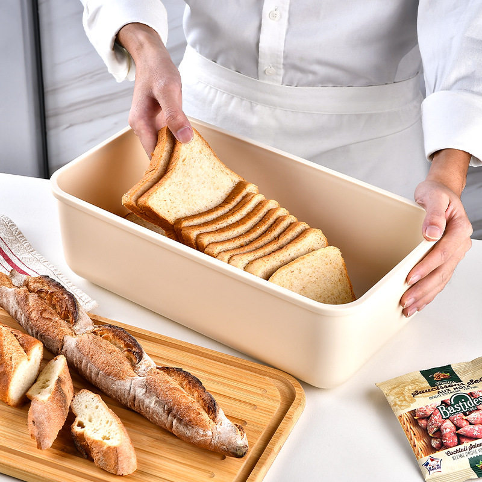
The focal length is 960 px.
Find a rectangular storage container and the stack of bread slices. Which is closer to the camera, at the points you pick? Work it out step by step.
Rectangular storage container: pixel (232, 288), depth: about 89.6 cm
Stack of bread slices: pixel (234, 221), depth: about 103.7 cm
Comparison: 89.6 < 103.7
Answer: rectangular storage container
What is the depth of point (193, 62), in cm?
126.1
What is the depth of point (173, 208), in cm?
102.5
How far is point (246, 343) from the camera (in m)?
0.928
